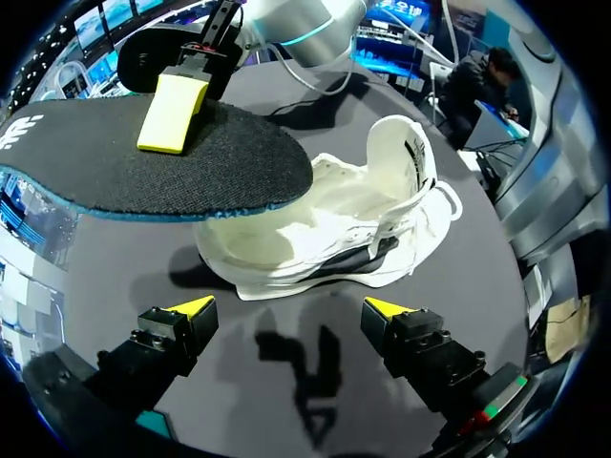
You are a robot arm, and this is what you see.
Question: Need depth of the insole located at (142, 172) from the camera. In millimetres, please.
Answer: 56

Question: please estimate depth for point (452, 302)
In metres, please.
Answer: 0.194

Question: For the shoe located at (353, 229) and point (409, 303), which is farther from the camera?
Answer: point (409, 303)

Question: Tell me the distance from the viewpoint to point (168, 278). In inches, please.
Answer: 9.1

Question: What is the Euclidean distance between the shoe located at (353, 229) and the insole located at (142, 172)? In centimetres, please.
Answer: 12.3

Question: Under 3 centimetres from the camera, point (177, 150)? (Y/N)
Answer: N

